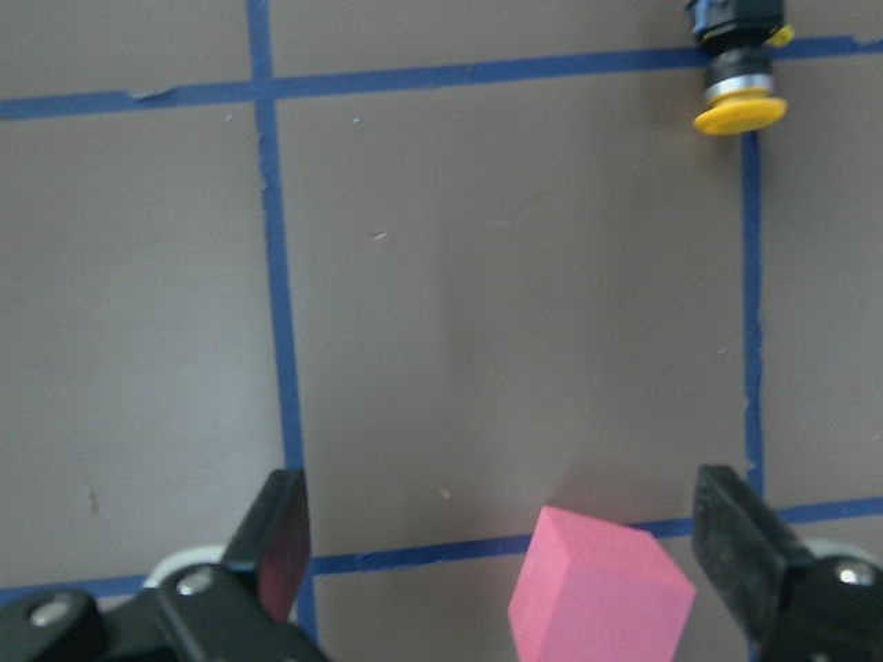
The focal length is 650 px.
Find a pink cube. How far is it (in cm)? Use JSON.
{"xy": [599, 596], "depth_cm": 27.7}
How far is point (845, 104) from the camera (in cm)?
32.3
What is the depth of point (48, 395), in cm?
31.7
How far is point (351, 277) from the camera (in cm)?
31.9
